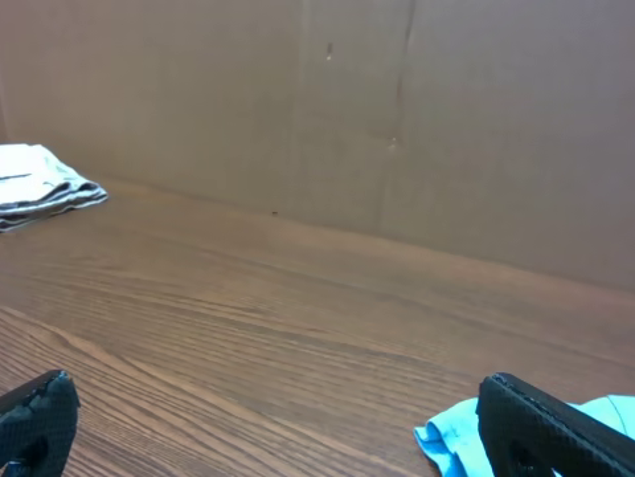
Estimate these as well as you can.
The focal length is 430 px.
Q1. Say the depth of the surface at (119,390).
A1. 32.8 centimetres

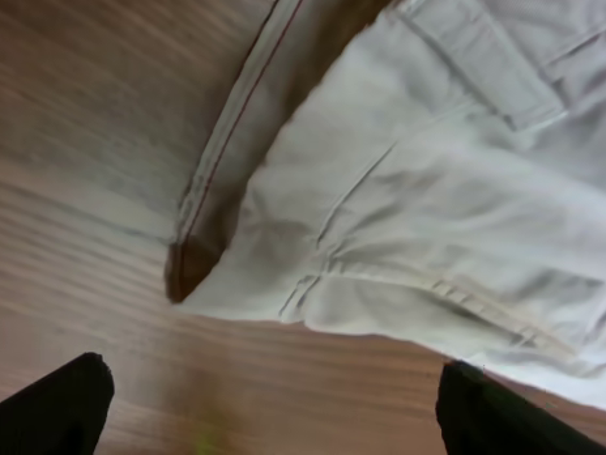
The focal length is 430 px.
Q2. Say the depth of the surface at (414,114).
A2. 17.5 centimetres

